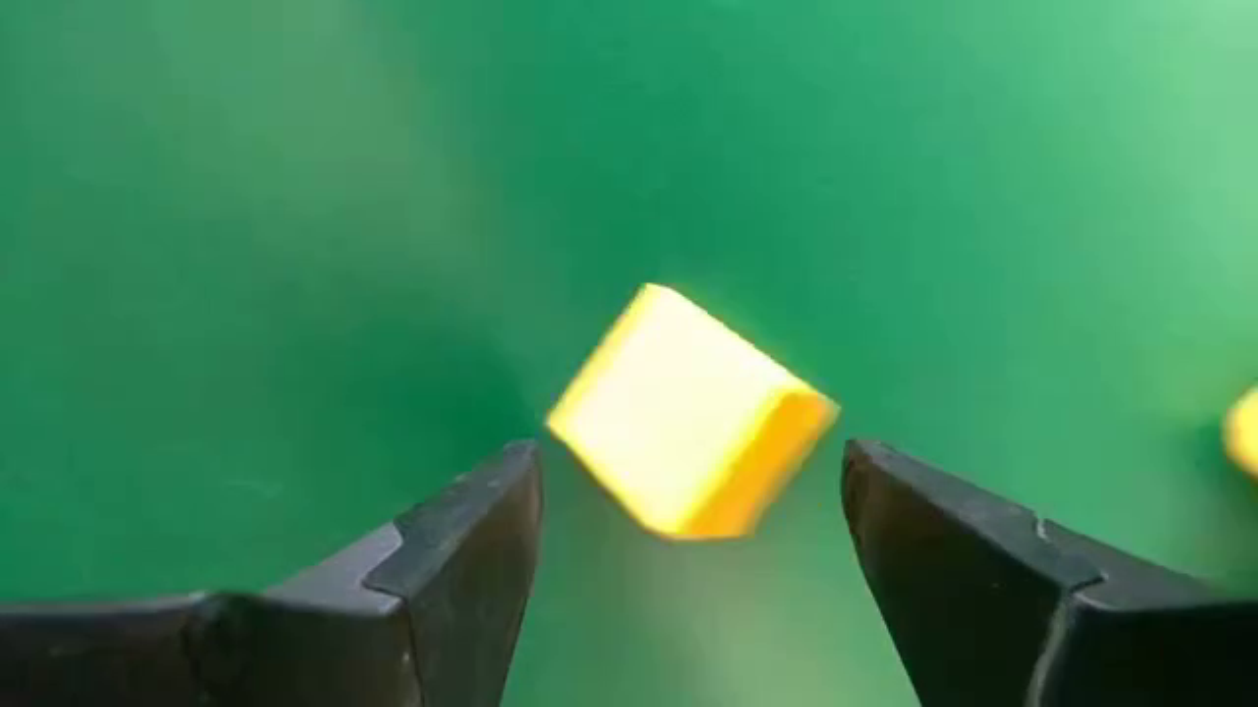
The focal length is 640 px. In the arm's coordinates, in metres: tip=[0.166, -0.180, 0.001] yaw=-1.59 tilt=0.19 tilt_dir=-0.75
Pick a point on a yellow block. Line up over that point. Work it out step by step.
Yellow block: pixel (686, 411)
Going straight down, the gripper lands at: (705, 466)
Error right in the picture: about -0.005 m
Error up in the picture: about 0.012 m
Picture right, in the arm's axes = (cos(yaw), sin(yaw)) = (cos(-1.59), sin(-1.59)) = (-0.019, -1.000)
Picture up, in the arm's axes = (-sin(yaw), cos(yaw)) = (1.000, -0.019)
Move = error right * picture right + error up * picture up = -0.005 * (-0.019, -1.000) + 0.012 * (1.000, -0.019) = (0.012, 0.005) m
Target = tip + move = (0.166, -0.180) + (0.012, 0.005) = (0.178, -0.175) m
Distance to move = sqrt(0.012^2 + 0.005^2) = 0.013 m
Lined up already (within 0.02 m)? 0.013 < 0.02, so yes
